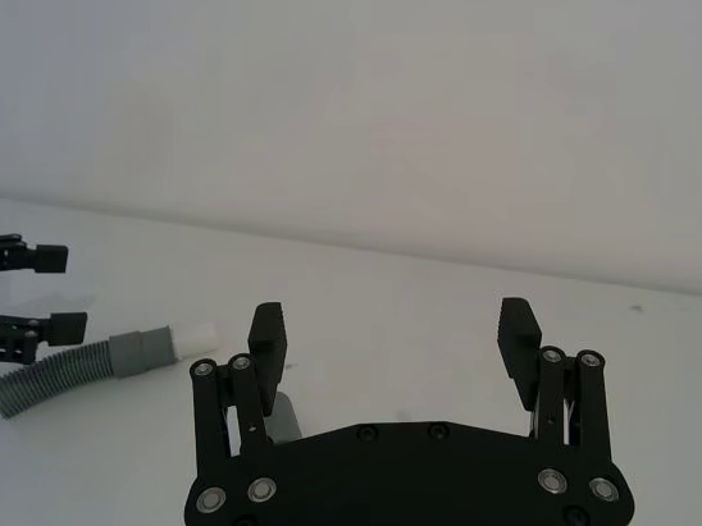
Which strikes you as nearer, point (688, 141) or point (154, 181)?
point (688, 141)

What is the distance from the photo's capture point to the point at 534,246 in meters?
0.45

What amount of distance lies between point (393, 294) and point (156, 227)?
0.24 metres

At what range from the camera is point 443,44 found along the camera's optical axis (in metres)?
0.38

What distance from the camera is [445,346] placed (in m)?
0.36

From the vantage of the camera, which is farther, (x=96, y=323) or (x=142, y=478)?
(x=96, y=323)

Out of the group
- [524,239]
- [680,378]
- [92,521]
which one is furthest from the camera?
[524,239]

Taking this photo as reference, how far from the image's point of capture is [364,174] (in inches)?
17.88

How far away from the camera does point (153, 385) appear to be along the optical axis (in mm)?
322

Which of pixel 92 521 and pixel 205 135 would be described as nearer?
pixel 92 521

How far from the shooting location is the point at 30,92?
49.0 centimetres

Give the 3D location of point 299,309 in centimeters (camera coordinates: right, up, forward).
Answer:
(-3.9, -3.5, 38.7)

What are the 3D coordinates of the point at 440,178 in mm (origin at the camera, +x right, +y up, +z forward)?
(78, 74, 440)

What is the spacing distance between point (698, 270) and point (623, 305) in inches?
3.24

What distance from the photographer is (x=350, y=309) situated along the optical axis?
15.25 inches

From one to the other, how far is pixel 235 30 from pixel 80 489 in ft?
1.15

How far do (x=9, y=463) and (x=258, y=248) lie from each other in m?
0.24

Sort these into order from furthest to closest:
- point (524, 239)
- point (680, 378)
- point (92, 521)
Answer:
point (524, 239) → point (680, 378) → point (92, 521)

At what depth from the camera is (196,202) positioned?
510 mm

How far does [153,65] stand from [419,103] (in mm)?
241

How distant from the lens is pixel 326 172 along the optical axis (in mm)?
461

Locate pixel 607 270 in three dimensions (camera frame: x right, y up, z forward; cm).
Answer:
(23.2, -0.7, 44.4)

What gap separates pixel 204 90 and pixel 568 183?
1.075ft
